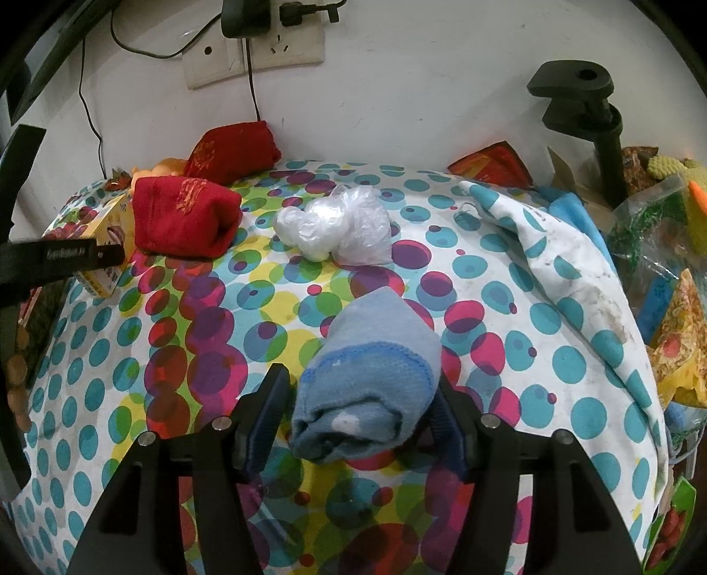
### Please determine whether the cloth seen at <561, 266> is closer to the camera than the surface at <503, 197>.
yes

### Please determine whether the surface at <203, 446> is closer to the camera than the surface at <198, 414>.
yes

### Please determine whether the surface at <492, 185> is closer to the camera than the rolled blue sock seen at <371, 389>.
no

### Please determine whether the surface at <296, 434> is closer to the camera than the surface at <578, 303>.
yes

